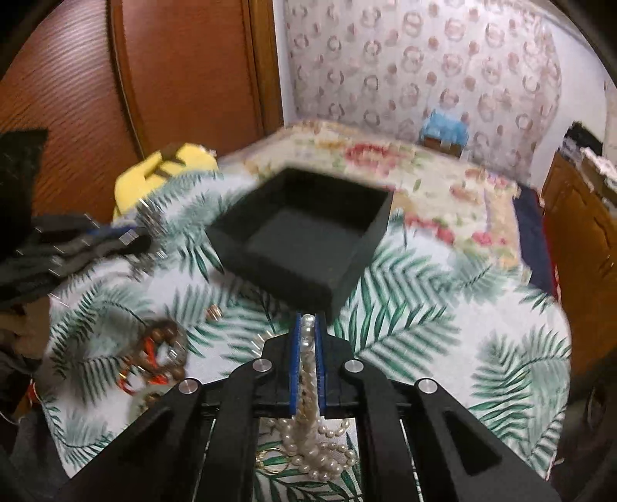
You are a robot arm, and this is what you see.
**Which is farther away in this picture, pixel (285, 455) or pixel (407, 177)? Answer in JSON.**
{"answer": "pixel (407, 177)"}

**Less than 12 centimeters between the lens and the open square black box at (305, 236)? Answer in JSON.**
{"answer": false}

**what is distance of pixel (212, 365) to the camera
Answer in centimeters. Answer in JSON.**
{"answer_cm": 16.8}

